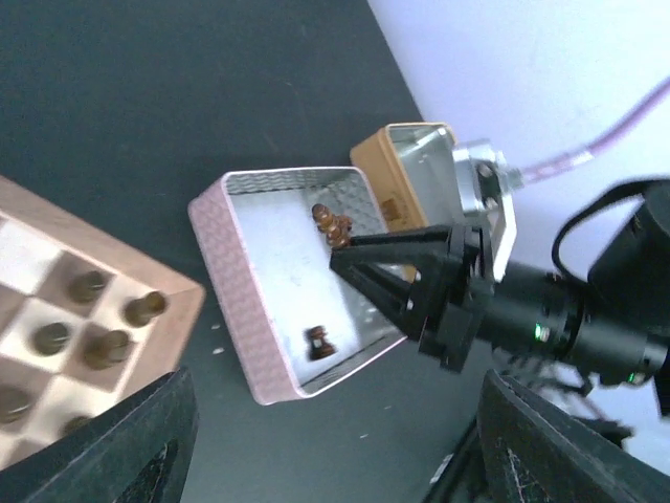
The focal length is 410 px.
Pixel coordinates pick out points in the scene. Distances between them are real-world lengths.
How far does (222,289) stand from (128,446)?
24.5cm

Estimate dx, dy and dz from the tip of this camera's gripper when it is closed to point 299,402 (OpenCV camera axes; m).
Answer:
(-0.030, 0.088, 0.238)

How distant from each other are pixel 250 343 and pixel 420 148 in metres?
0.432

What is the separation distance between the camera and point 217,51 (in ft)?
1.302

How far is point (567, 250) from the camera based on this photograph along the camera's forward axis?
64.9cm

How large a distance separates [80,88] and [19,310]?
0.559 feet

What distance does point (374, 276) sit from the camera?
11.06 inches

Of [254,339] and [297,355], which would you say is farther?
[297,355]

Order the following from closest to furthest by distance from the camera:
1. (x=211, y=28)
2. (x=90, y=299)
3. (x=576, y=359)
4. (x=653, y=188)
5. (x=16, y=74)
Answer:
1. (x=653, y=188)
2. (x=90, y=299)
3. (x=576, y=359)
4. (x=16, y=74)
5. (x=211, y=28)

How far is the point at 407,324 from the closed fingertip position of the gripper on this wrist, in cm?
17.6

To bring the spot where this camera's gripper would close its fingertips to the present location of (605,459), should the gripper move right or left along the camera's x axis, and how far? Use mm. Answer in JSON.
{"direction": "right", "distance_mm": 37}

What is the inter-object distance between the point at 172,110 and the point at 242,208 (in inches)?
3.85

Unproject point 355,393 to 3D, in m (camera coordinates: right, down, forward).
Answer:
(0.018, 0.128, 0.377)

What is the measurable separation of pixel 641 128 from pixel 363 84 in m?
0.382

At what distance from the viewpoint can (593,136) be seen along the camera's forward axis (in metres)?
0.588

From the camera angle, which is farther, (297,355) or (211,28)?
(211,28)

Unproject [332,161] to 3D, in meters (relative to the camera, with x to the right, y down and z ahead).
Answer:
(-0.004, -0.104, 0.466)

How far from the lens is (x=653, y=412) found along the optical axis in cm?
62.2

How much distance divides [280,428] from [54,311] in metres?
0.177

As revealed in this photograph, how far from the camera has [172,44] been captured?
361 mm

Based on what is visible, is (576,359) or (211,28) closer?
(576,359)

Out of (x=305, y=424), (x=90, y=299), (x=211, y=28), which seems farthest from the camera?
(x=211, y=28)

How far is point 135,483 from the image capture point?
75 mm

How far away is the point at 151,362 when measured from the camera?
24.0 cm

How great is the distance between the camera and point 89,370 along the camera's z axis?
0.712ft

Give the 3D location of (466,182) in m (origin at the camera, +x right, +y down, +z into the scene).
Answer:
(0.074, -0.040, 0.233)

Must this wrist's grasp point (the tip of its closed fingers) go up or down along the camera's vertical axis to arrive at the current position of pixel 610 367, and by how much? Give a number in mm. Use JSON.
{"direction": "down", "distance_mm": 32}
